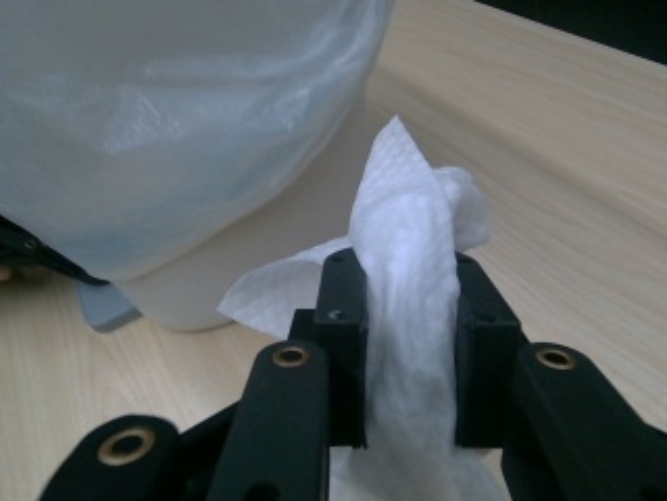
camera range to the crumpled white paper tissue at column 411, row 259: 8.6 centimeters
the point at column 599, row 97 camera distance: 38.4 centimeters
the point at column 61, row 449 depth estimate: 24.9 centimeters
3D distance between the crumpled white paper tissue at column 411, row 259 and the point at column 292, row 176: 12.1 centimeters
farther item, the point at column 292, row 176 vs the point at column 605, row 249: the point at column 605, row 249
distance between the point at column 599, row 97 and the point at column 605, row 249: 17.9 centimeters
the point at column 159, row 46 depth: 15.1 centimeters
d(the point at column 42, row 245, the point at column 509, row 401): 30.1 centimeters
